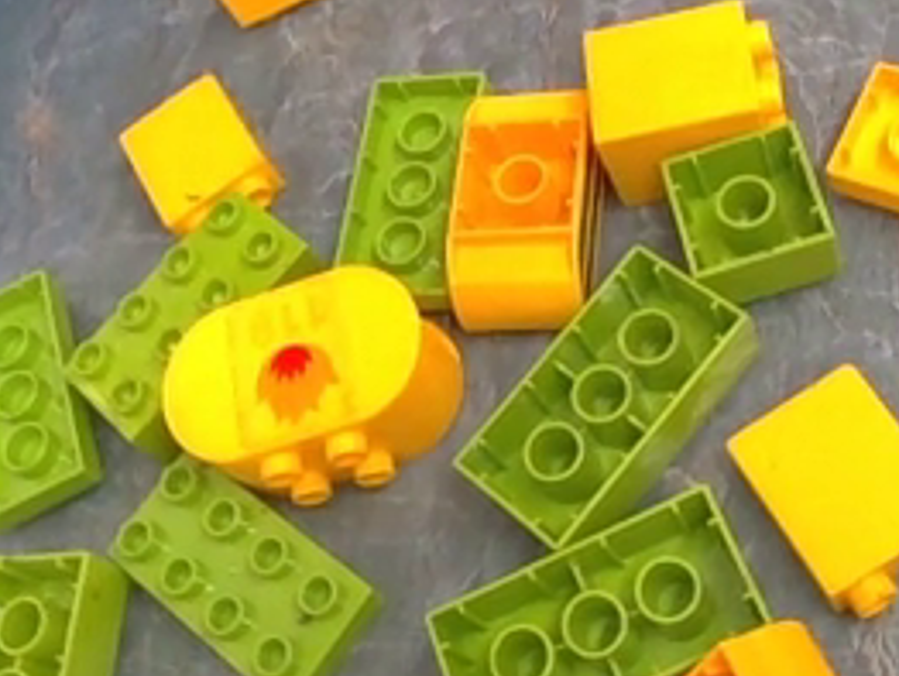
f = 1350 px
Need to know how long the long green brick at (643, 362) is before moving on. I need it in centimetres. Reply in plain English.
Around 6.4 centimeters long.

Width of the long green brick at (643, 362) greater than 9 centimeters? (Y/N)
N

